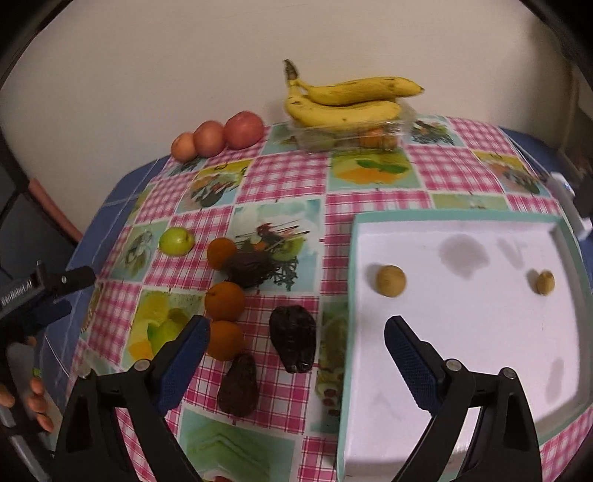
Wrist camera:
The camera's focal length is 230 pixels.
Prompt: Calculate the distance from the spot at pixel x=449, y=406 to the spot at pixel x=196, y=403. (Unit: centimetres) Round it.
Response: 21 cm

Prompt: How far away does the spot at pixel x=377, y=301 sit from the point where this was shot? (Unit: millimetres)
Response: 180 mm

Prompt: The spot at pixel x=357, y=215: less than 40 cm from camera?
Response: yes

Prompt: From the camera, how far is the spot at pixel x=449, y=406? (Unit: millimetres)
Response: 46 mm

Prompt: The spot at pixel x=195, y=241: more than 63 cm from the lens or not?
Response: no

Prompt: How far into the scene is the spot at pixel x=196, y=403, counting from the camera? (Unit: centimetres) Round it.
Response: 17 cm

